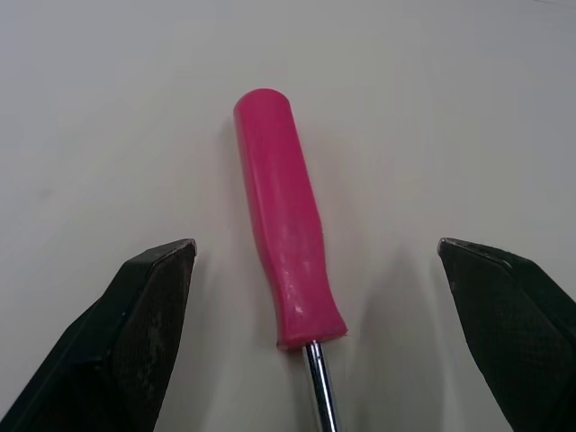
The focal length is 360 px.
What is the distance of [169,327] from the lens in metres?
0.08

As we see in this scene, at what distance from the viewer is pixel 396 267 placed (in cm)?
11.7

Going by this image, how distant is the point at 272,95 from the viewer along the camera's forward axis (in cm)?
12.5

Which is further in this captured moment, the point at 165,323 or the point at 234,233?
the point at 234,233

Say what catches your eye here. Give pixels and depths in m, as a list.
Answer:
- pink-handled screwdriver [288, 243]: 0.101 m

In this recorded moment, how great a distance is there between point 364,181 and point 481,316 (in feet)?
0.22

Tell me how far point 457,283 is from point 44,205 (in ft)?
0.43

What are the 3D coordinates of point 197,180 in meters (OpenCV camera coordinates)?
(-0.033, -0.013, 0.129)

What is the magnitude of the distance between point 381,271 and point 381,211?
0.02m

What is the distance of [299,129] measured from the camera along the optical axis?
0.470ft

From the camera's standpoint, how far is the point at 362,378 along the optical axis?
0.10m

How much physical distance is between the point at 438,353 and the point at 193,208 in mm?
91

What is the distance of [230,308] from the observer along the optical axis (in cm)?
10.7

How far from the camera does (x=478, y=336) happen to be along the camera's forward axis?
80 mm

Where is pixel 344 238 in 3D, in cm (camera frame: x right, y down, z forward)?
(1.9, 0.8, 12.2)

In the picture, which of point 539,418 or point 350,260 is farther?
point 350,260

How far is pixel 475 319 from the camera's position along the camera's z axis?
0.268 ft

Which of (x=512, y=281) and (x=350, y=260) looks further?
(x=350, y=260)
